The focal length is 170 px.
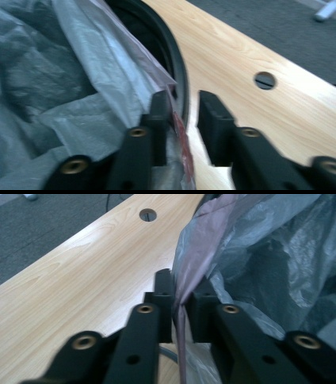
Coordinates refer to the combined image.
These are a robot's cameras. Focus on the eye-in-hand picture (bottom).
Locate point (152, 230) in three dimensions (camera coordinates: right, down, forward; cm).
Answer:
(-4.2, -16.0, 46.4)

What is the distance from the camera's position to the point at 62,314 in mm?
355

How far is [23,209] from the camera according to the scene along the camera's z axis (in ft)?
3.975

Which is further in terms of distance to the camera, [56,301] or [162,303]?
[56,301]

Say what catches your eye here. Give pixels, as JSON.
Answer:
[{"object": "bag", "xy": [190, 268]}]

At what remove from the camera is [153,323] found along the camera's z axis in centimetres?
6.9

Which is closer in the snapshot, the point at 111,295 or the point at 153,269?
the point at 111,295

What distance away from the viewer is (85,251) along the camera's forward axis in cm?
41.7

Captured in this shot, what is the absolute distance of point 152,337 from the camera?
0.062m

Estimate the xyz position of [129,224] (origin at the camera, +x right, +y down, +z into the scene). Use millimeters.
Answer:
(-104, -175, 463)

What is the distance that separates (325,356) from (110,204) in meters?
1.513

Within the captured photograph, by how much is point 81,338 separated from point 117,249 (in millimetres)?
396

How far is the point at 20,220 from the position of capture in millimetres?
1172

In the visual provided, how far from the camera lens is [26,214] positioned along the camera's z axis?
1.198m

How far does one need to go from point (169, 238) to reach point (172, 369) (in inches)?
12.44

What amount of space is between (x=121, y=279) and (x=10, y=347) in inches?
9.56

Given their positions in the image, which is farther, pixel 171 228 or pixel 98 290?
pixel 171 228

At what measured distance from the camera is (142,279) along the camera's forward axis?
0.403m
